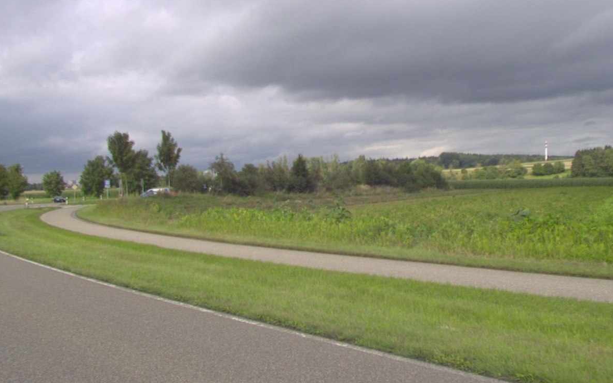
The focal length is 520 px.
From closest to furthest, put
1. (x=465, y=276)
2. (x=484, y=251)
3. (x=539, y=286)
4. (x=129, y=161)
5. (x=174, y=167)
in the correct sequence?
(x=539, y=286) < (x=465, y=276) < (x=484, y=251) < (x=129, y=161) < (x=174, y=167)

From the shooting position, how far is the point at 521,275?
990 centimetres

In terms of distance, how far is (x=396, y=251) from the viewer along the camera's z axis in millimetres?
13308

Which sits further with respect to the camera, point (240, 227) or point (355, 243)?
point (240, 227)

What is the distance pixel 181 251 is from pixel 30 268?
4708mm

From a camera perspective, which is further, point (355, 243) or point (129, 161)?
point (129, 161)

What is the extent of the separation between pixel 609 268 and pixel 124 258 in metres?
11.2

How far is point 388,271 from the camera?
10.8 m

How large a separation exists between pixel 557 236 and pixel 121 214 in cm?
2619

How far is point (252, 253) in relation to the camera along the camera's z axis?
14.9 meters

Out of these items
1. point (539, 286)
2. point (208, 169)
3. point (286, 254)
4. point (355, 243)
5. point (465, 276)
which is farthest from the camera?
point (208, 169)

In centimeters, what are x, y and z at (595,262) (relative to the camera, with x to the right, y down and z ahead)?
(585, 139, 1052)

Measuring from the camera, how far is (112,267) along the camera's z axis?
459 inches

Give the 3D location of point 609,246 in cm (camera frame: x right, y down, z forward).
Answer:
(689, 120, 1180)

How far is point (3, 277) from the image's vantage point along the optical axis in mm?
10434

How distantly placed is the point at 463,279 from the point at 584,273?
7.37 feet

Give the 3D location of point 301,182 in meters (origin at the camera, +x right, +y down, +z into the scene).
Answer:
(-0.74, -1.35, 78.57)

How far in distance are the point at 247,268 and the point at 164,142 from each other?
50.5 m

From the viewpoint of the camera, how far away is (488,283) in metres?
9.19

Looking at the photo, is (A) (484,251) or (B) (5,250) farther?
(B) (5,250)

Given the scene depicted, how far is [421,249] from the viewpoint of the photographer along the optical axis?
48.4 feet

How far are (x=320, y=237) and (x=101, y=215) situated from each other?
27.7 m

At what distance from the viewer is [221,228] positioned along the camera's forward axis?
20.7 metres
